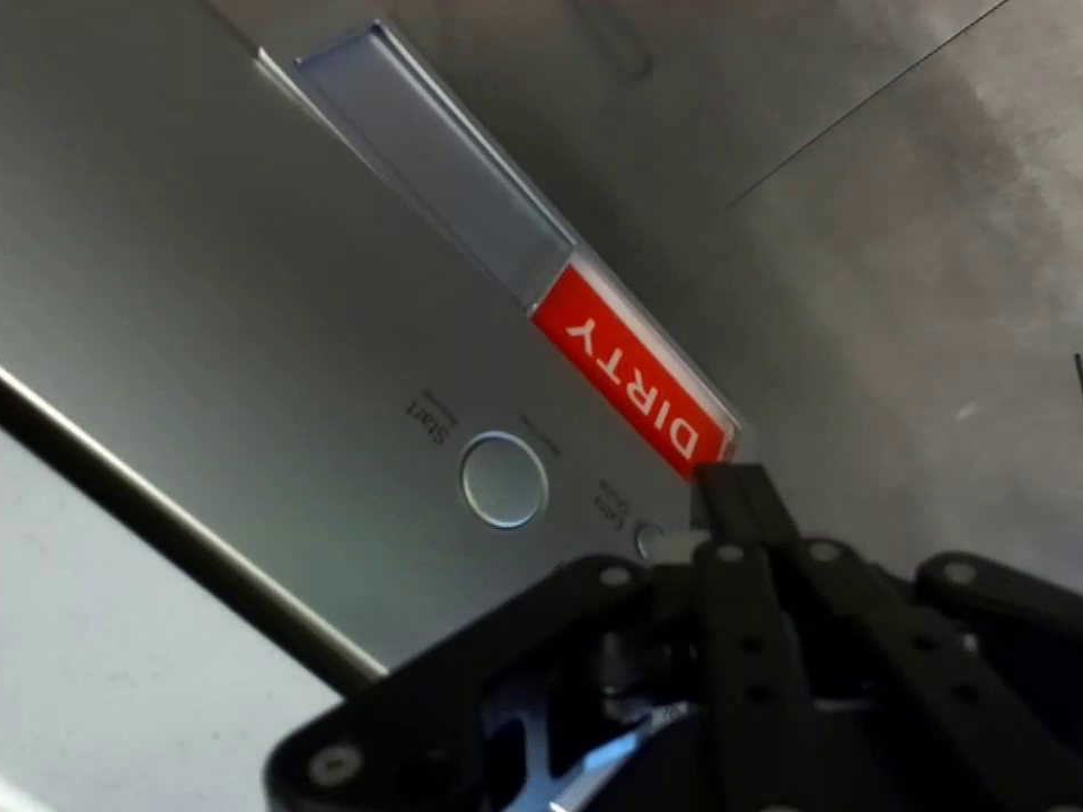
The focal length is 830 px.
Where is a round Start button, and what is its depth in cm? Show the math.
Location: (502, 479)
Edge pixels: (480, 435), (525, 524)
Size in pixels = √((525 - 480)² + (524 - 435)²) = 100 px
Actual size ≈ 2.2 cm
Distance from the camera = focal length × actual size / size in pixels = 830 × 2.2 / 100 = 18.3 cm
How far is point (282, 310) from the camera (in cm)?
16.7
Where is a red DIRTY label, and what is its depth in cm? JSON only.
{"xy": [636, 371], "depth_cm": 24.5}
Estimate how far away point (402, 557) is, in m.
0.16
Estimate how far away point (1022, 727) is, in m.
0.08
